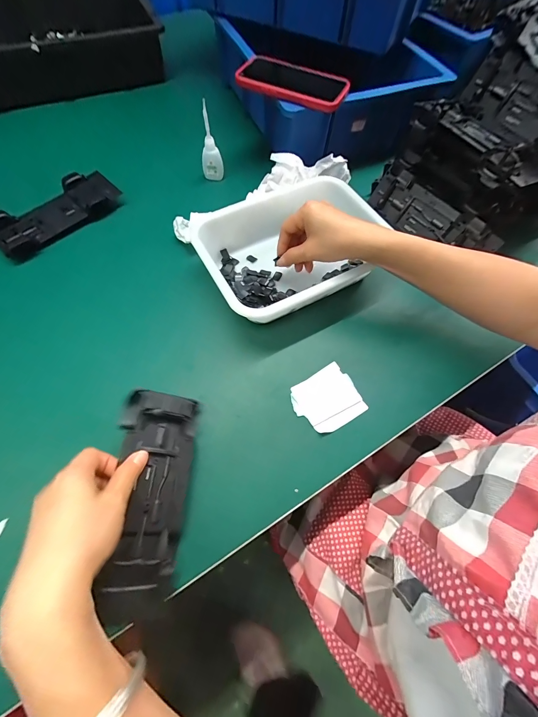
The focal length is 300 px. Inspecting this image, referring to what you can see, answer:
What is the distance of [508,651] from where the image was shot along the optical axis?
0.158 meters

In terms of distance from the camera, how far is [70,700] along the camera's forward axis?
157mm

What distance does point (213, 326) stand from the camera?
15.82 inches

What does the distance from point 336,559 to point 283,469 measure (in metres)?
0.160

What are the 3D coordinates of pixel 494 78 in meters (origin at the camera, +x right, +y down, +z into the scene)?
(0.313, -0.388, 0.414)

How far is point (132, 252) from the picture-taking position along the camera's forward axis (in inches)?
19.25

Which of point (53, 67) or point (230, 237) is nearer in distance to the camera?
point (230, 237)

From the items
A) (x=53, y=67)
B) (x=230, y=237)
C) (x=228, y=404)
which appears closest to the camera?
(x=228, y=404)

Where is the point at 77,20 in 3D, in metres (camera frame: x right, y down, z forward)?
(-0.480, -0.849, 0.748)

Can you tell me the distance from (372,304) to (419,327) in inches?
2.81

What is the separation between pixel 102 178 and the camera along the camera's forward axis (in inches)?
19.72

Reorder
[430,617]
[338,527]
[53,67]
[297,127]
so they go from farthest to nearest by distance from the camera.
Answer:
[53,67] > [297,127] > [338,527] > [430,617]

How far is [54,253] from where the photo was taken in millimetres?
460

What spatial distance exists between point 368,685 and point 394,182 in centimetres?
64.3

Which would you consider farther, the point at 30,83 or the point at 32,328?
the point at 30,83

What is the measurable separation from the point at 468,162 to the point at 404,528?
1.535ft

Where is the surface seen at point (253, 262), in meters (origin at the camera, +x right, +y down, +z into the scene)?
(-0.023, -0.147, 0.455)

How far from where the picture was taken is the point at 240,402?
0.357m

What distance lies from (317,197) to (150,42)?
1.792 feet

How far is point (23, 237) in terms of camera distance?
17.86 inches

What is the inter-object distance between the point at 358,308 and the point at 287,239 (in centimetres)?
13.9

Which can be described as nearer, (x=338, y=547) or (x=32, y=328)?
(x=338, y=547)

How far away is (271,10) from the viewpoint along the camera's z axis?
0.579 meters
